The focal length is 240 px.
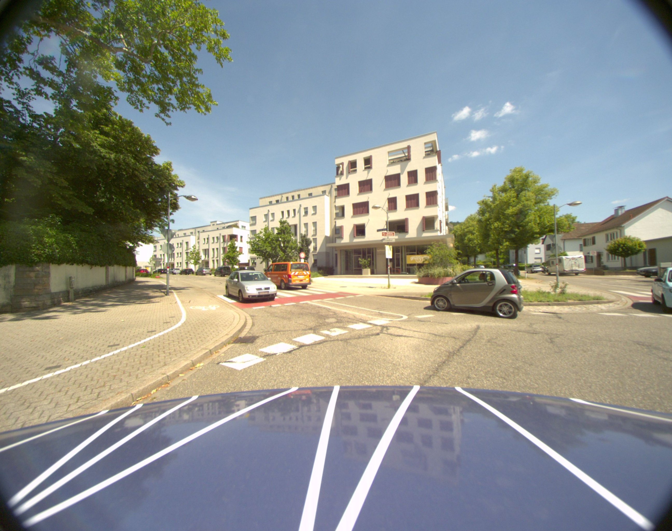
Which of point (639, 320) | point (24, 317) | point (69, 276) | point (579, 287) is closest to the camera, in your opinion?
point (639, 320)

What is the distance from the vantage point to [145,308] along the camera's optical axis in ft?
32.9

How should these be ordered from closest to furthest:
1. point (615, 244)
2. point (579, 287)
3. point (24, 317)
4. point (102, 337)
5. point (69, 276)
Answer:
point (102, 337)
point (24, 317)
point (69, 276)
point (579, 287)
point (615, 244)

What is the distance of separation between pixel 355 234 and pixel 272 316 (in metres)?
23.9

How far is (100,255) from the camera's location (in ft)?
41.3

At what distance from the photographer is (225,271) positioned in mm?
39578

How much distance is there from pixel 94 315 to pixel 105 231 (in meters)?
6.50

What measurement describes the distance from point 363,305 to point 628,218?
47.1 metres

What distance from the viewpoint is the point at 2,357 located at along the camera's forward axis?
458 cm

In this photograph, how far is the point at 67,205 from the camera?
12.2 meters

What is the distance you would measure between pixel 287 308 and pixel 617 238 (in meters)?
50.0

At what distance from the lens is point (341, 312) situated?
8890mm

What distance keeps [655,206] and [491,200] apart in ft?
63.1

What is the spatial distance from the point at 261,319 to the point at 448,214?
144 feet

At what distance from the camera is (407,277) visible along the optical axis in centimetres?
2479

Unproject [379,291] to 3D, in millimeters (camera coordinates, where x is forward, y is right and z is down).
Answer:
(15309, 2737, 1541)

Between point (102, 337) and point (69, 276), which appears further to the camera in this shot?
point (69, 276)

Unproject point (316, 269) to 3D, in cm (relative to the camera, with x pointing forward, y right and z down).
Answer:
(4160, -359, 21)

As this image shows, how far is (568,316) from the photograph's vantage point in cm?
839

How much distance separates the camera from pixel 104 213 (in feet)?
48.5

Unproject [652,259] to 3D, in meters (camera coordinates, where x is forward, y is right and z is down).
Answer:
(30.11, 40.18, -1.06)

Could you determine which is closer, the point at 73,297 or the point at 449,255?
the point at 73,297

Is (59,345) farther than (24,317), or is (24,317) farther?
(24,317)
